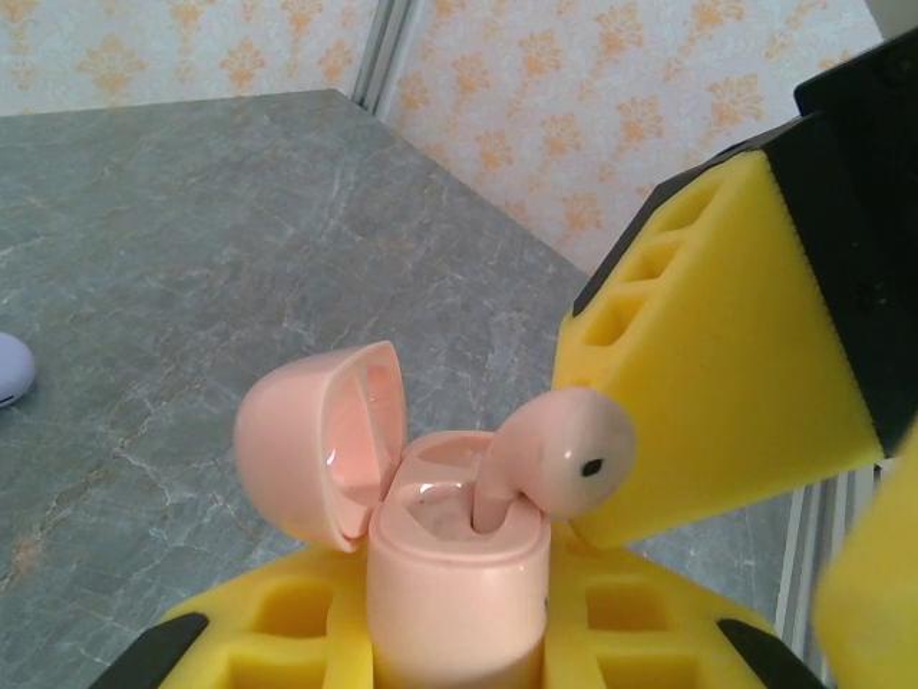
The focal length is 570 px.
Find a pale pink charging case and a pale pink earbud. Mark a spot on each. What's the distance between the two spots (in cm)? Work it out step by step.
Pale pink charging case: pixel (456, 596), depth ≈ 5.3 cm
Pale pink earbud: pixel (562, 452), depth ≈ 6.4 cm
Difference across the image ≈ 1.7 cm
Depth difference = 6.4 − 5.3 = 1.1 cm
Distance = √(difference across the image² + depth difference²) = √(1.7² + 1.1²) = 2.0 cm
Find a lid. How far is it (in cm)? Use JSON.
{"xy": [320, 434], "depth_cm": 5.5}
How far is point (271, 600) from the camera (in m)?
0.07
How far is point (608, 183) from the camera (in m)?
0.66
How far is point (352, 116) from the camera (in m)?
0.70
